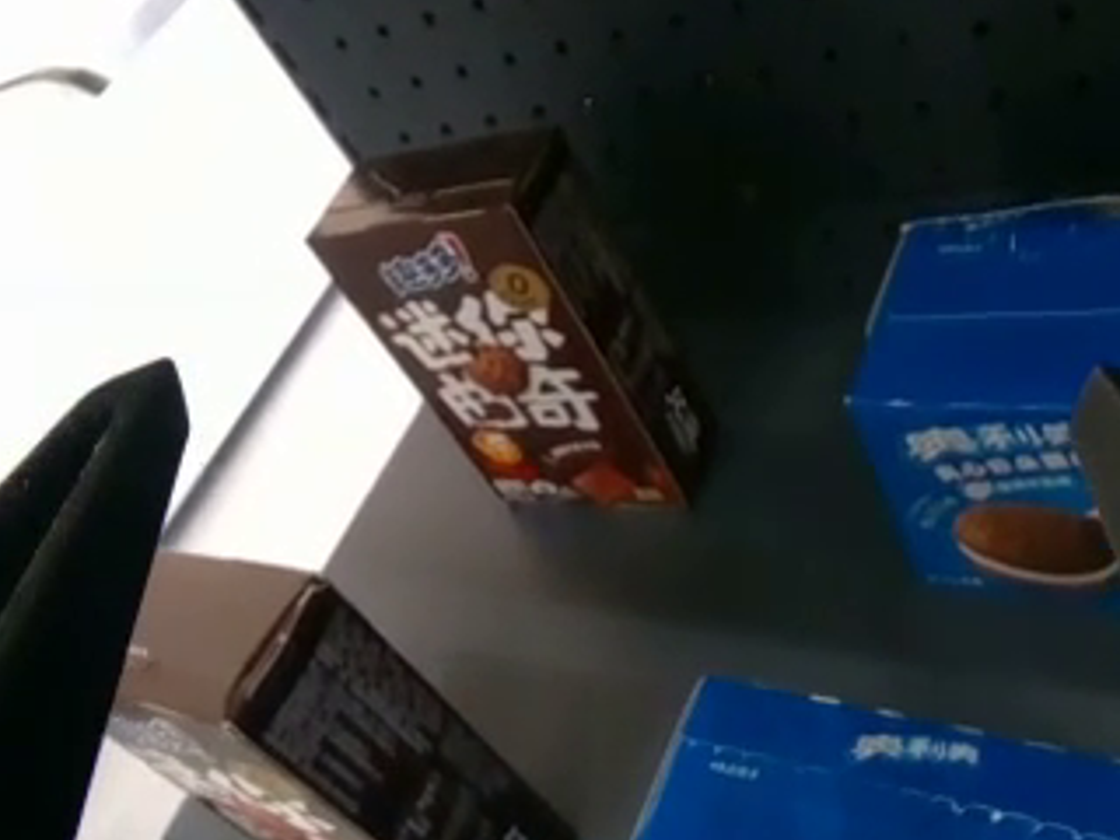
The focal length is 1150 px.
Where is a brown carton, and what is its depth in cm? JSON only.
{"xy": [463, 253], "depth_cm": 36.8}
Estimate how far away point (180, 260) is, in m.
1.87
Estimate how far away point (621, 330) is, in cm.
39.3
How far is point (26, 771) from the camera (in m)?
0.09
